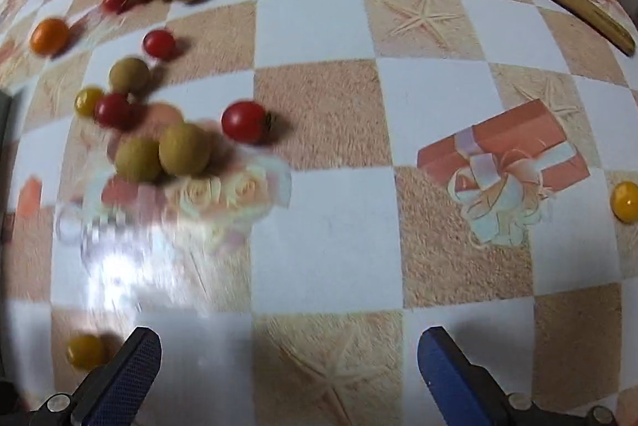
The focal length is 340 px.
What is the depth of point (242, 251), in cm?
15.3
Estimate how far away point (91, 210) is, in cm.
17.3
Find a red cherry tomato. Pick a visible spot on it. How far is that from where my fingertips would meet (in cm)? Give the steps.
Where the fingertips would meet: pixel (291, 332), depth ≈ 12.9 cm
Red cherry tomato: pixel (245, 119), depth ≈ 14.6 cm
Forward = object depth - fingertip depth = 14.6 - 12.9 = 1.7 cm
Right of the fingertips ≈ -2.0 cm
Down from the fingertips ≈ -9.0 cm
Total distance = sqrt(forward^2 + right^2 + down^2) = sqrt(1.7^2 + (-2.0)^2 + (-9.0)^2) = 9.4 cm
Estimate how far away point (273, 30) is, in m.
0.17
